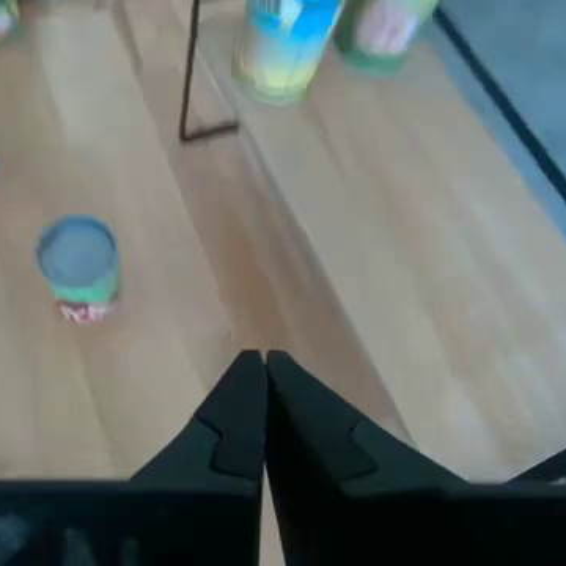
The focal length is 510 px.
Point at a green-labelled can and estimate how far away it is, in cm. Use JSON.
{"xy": [77, 249], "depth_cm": 40.2}
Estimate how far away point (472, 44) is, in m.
1.990
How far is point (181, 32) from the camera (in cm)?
61.5
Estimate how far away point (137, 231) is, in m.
0.502
